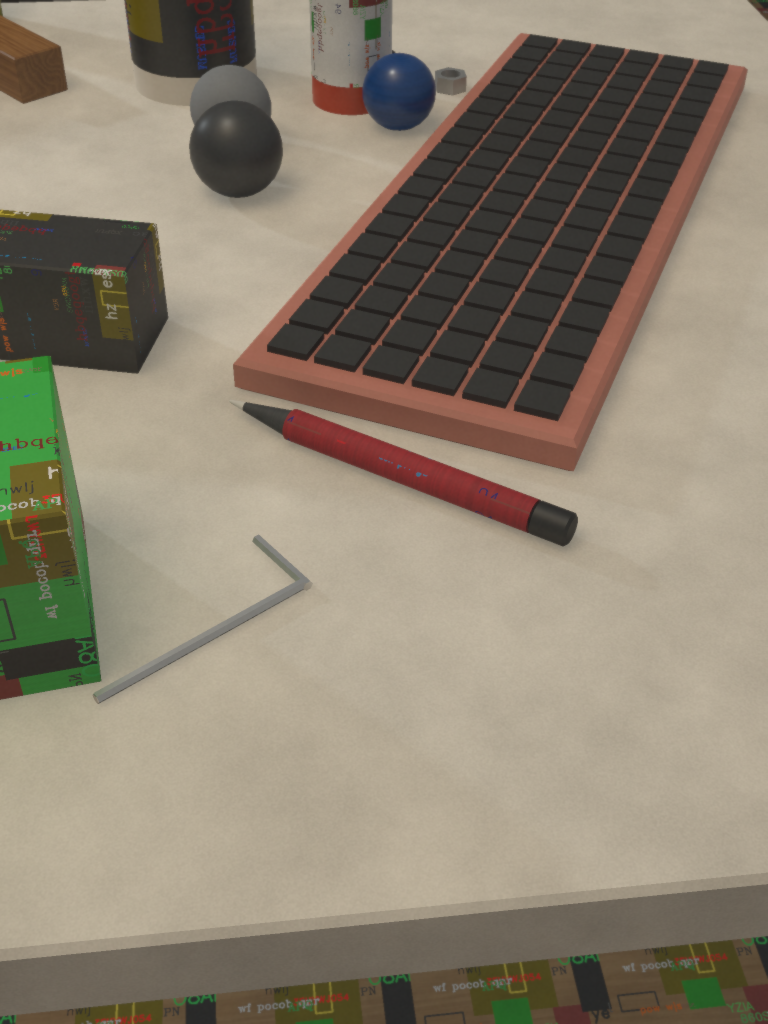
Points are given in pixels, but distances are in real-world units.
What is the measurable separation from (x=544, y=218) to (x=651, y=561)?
196 millimetres

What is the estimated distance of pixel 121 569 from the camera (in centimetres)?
38.5

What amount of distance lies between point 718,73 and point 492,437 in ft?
1.095

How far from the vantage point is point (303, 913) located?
29.6 centimetres

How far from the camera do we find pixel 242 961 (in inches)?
11.84

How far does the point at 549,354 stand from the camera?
447 mm

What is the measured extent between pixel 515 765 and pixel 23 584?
0.139 meters

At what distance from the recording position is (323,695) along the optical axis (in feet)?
1.139

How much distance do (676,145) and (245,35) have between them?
0.234 m

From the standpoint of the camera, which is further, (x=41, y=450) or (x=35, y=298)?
(x=35, y=298)

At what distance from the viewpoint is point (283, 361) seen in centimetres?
44.7

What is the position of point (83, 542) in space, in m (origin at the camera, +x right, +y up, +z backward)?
(-0.092, -0.009, -0.375)

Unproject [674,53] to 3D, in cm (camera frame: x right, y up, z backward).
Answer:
(16.9, 26.7, -71.3)

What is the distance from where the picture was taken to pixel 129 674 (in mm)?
348

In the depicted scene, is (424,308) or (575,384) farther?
(424,308)

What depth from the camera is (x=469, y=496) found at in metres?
0.400

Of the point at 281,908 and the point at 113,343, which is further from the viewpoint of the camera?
the point at 113,343
